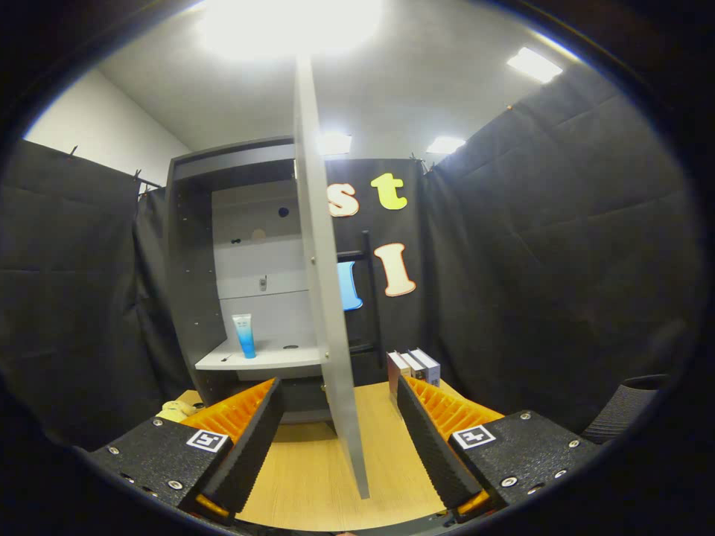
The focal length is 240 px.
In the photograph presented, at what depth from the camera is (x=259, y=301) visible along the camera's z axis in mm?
751

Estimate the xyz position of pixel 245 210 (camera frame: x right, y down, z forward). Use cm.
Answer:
(-38.7, -23.6, 76.8)

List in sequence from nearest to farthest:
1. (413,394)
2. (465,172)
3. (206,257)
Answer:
(413,394)
(206,257)
(465,172)

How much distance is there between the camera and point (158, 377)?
2.646 feet

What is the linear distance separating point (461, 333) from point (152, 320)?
1563mm

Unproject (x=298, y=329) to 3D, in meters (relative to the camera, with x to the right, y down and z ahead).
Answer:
(-0.195, 0.233, 0.769)

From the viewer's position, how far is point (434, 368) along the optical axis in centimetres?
55.9

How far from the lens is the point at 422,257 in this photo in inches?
53.15

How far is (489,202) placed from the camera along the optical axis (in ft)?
3.105

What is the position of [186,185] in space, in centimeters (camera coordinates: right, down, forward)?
(-48.3, -27.9, 53.6)

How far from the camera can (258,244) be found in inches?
30.24

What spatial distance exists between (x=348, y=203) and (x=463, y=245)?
26.95 inches

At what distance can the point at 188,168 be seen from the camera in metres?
0.486

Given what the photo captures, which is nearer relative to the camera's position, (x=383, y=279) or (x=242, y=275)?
(x=242, y=275)

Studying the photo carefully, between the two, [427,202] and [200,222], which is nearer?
[200,222]

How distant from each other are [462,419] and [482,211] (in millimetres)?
1127

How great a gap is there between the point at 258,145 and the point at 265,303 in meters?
0.556

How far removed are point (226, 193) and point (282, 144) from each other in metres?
0.358

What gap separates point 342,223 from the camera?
1.337m

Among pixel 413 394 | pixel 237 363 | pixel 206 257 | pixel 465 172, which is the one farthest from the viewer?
pixel 465 172

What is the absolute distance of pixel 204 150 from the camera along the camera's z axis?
48.9 centimetres

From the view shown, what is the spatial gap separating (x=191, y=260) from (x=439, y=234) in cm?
120.6

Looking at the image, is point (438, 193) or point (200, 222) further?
point (438, 193)
